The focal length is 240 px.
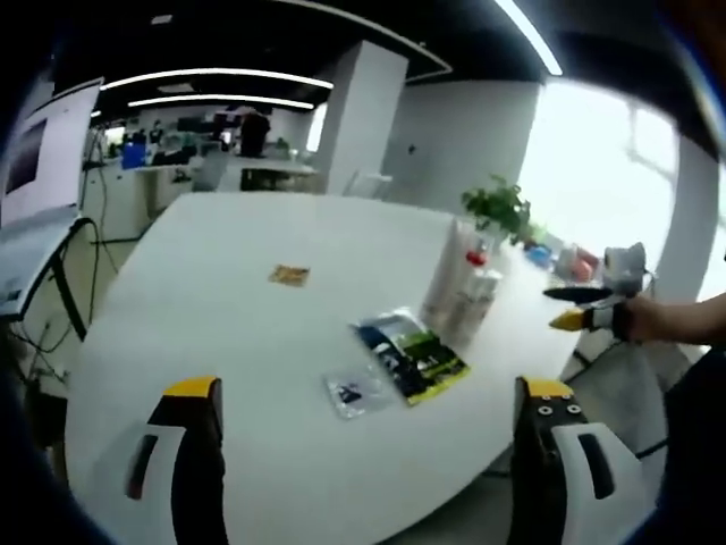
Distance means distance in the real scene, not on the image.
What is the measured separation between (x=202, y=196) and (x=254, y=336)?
32.47 inches

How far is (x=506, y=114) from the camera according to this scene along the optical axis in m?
2.033

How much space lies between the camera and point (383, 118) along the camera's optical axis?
2677 mm

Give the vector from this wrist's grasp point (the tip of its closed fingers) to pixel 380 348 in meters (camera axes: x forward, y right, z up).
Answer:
(0.193, 0.019, -0.054)

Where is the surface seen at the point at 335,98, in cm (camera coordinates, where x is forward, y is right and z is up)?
(252.2, -43.2, 223.5)

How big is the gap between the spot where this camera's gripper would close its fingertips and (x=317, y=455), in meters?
0.134

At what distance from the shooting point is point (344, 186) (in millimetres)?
2948

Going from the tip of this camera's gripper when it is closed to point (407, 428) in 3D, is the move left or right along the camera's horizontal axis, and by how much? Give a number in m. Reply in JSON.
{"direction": "right", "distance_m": 0.044}

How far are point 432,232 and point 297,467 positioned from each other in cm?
96.5

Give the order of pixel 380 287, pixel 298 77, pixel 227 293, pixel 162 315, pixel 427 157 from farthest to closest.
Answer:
pixel 298 77, pixel 427 157, pixel 380 287, pixel 227 293, pixel 162 315

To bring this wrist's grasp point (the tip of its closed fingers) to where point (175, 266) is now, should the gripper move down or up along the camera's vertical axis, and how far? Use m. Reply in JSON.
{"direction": "up", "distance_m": 0.060}

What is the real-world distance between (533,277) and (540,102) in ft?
7.809

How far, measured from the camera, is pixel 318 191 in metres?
2.968

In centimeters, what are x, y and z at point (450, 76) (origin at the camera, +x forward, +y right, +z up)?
(249.9, 119.2, 281.6)

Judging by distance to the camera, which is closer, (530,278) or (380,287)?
(380,287)

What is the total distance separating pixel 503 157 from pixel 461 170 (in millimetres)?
612

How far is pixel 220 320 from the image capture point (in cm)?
28.8

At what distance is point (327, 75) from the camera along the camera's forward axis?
361.5cm

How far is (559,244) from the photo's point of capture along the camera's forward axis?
178.4cm

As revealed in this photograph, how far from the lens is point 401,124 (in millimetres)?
3394

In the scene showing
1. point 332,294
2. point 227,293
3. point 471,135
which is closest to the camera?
point 227,293

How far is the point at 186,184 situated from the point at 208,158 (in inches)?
24.23

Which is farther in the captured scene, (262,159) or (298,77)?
(298,77)

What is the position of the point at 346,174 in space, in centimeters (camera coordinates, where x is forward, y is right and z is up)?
(287.1, -27.8, 122.1)

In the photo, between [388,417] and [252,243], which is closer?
[388,417]

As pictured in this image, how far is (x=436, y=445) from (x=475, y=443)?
0.169ft

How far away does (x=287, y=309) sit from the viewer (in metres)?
0.351
